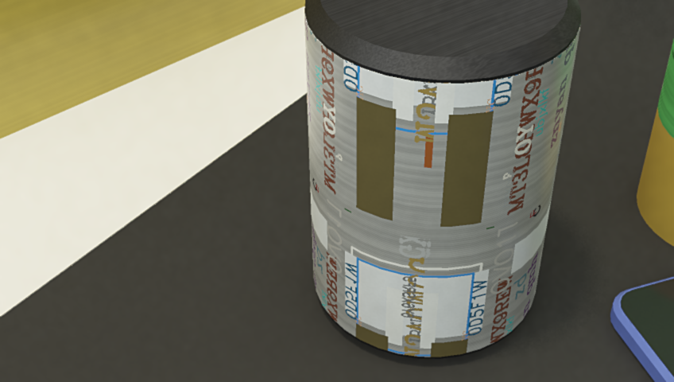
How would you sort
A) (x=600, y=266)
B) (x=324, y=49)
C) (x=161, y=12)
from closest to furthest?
(x=324, y=49) → (x=600, y=266) → (x=161, y=12)

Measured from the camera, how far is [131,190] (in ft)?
1.221

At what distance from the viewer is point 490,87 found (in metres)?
0.240

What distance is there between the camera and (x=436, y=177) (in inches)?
10.13

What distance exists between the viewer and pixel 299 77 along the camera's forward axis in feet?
1.411

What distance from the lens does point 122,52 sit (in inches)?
16.45

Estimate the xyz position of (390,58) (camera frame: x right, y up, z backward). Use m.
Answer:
(0.013, 0.032, -0.241)

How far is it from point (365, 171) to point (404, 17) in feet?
0.137

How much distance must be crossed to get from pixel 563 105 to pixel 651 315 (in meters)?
0.085

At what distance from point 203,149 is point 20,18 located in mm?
85

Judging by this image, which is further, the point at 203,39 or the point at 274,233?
the point at 203,39

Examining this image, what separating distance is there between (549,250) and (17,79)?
0.215m

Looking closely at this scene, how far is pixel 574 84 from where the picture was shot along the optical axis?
0.425 meters

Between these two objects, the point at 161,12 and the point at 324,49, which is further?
the point at 161,12

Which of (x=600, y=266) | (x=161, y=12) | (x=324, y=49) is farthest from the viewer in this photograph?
(x=161, y=12)

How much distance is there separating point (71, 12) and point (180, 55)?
0.199ft

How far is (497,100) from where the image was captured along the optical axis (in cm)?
24.4

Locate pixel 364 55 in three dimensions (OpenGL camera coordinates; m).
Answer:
(0.007, 0.033, -0.244)

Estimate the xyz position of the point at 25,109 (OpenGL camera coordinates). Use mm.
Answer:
(-126, 33, -399)

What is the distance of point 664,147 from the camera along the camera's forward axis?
1.098ft

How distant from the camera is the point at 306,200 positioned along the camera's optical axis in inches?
14.47

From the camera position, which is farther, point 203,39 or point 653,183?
point 203,39

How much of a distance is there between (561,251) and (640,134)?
8.0cm
